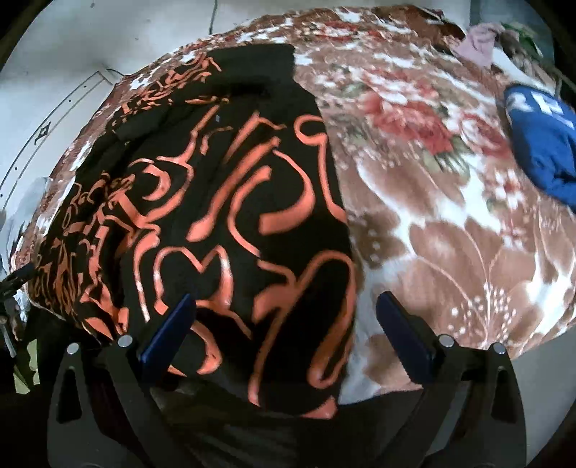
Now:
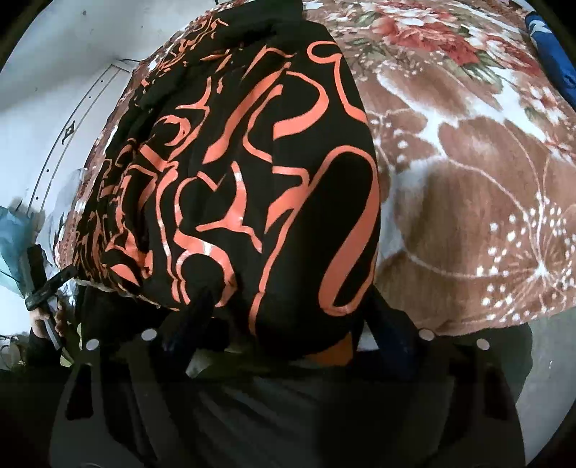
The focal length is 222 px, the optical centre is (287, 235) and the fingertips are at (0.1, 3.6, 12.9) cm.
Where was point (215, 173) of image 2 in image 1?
[200, 252]
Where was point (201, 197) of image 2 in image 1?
[185, 272]
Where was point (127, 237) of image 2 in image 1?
[102, 290]
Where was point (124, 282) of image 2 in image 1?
[98, 334]
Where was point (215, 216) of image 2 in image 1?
[200, 294]
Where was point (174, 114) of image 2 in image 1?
[154, 163]
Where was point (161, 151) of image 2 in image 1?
[138, 204]
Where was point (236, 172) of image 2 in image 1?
[222, 258]
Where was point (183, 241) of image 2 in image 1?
[163, 310]
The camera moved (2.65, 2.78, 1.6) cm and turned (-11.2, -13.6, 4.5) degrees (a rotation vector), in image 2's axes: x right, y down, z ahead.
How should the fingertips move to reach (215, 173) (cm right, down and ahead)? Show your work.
In image 1: (200, 252)
Lens distortion: small
Without the rotation = (200, 252) rotated by (11.2, 13.6, -4.5) degrees = (256, 213)
Shift in x = 256 - 215 = 41 px
Pixels from centre = 256 - 287 = -31 px
Depth = (focal length * move right - pixels from centre * move ahead) / shift = (222 * 2.65 - (-31) * 1.6) / 41 = (588.3 - (-49.6)) / 41 = 637.9 / 41 = 15.6 cm
Right of the camera: about -5.4 cm
Down from the camera: about -4.6 cm
Offset = (right, down, depth) - fingertips = (-5.4, -4.6, 15.6) - (0.1, 3.6, 12.9) = (-5.5, -8.2, 2.7) cm
Would the fingertips close on that exact spot? no
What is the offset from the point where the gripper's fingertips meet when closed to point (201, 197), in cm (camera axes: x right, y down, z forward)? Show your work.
In image 1: (185, 272)
Lens distortion: small
Without the rotation = (185, 272) rotated by (11.2, 13.6, -4.5) degrees = (246, 232)
Shift in x = 246 - 201 = 45 px
Pixels from centre = 246 - 287 = -41 px
Depth = (focal length * move right - pixels from centre * move ahead) / shift = (222 * 2.65 - (-41) * 1.6) / 45 = (588.3 - (-65.6)) / 45 = 653.9 / 45 = 14.5 cm
Right of the camera: about -6.0 cm
Down from the camera: about -2.6 cm
Offset = (right, down, depth) - fingertips = (-6.0, -2.6, 14.5) - (0.1, 3.6, 12.9) = (-6.1, -6.2, 1.6) cm
Would the fingertips close on that exact spot? no
